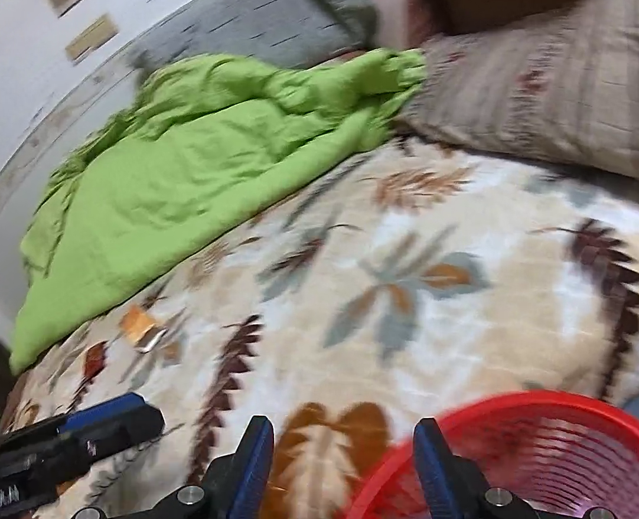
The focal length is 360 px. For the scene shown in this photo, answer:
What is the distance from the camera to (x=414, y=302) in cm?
29.7

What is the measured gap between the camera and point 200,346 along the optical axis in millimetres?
412

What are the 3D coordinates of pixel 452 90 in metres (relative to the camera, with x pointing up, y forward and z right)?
(0.296, 0.537, 0.213)

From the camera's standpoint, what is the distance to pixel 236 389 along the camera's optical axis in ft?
1.029

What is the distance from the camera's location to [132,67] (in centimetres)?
84.8

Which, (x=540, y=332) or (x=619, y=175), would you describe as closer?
(x=540, y=332)

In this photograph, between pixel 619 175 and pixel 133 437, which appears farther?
pixel 619 175

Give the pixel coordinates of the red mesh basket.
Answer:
(614, 413)

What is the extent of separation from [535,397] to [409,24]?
885 mm

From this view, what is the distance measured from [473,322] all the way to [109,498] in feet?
1.297

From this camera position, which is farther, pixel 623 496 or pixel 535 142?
pixel 535 142

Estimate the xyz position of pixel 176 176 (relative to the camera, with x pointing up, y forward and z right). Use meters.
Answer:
(0.198, 0.770, -0.321)

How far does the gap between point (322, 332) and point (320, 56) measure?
2.760 ft

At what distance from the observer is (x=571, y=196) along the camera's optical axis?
0.299m

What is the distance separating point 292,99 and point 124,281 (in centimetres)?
51.9

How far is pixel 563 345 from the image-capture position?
206mm

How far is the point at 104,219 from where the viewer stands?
2.491ft

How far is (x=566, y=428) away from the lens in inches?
6.36
